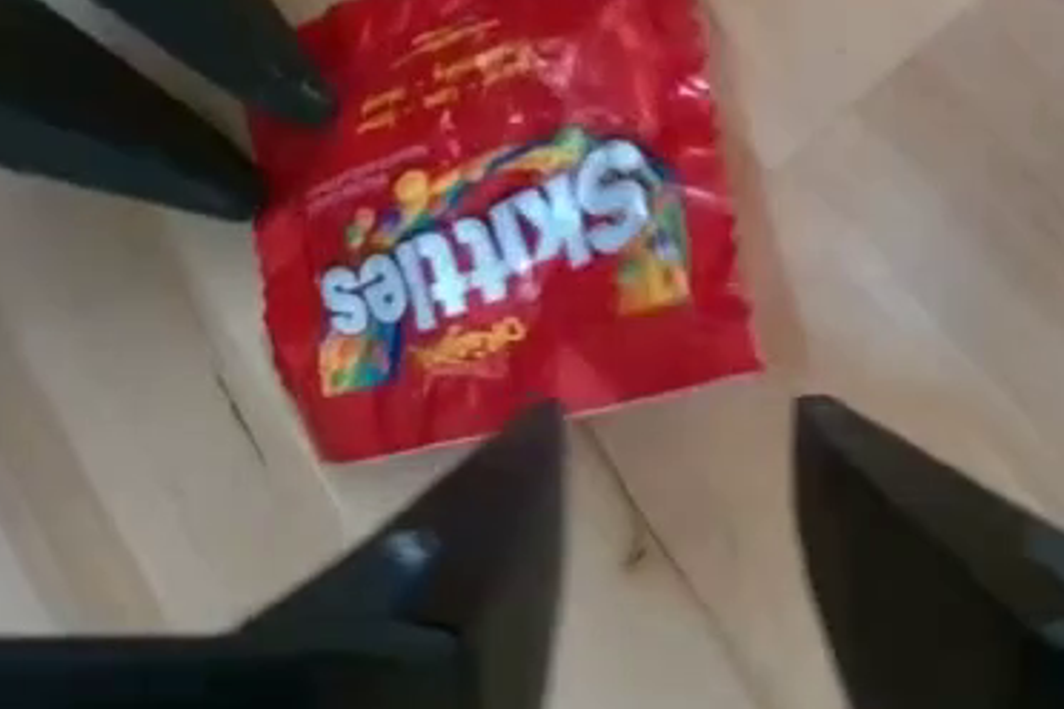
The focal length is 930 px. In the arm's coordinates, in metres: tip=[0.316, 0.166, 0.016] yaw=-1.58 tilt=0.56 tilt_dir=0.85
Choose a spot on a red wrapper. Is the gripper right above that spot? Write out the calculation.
Red wrapper: pixel (493, 232)
Going straight down, the gripper lands at: (761, 422)
Error right in the picture ≈ -0.036 m
Error up in the picture ≈ 0.027 m
Picture right, in the arm's axes = (cos(yaw), sin(yaw)) = (cos(-1.58), sin(-1.58)) = (-0.009, -1.000)
Picture up, in the arm's axes = (-sin(yaw), cos(yaw)) = (1.000, -0.009)
Move = error right · picture right + error up · picture up = -0.036 · (-0.009, -1.000) + 0.027 · (1.000, -0.009) = (0.027, 0.036) m
Target = tip + move = (0.316, 0.166) + (0.027, 0.036) = (0.343, 0.202) m
Distance to move = √(0.027² + 0.036²) = 0.045 m
Lined up (within 0.02 m)? 0.045 ≥ 0.02, so no
